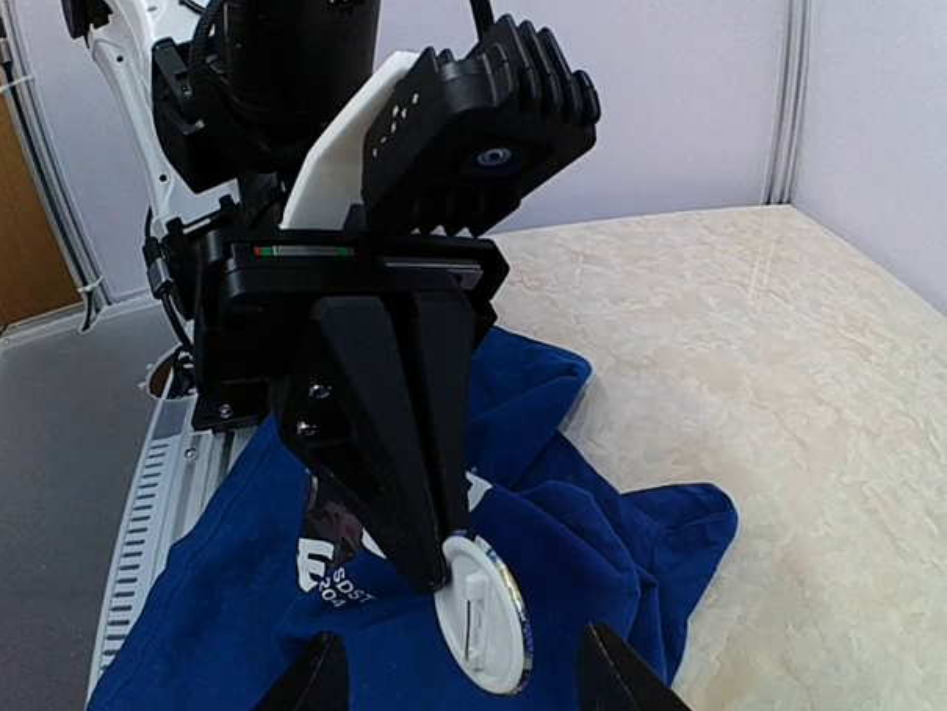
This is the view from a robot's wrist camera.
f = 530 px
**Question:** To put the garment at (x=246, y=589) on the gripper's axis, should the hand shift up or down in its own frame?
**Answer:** down

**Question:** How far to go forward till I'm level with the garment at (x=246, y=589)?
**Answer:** roughly 0.145 metres

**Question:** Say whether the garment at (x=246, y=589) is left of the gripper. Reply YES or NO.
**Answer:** YES

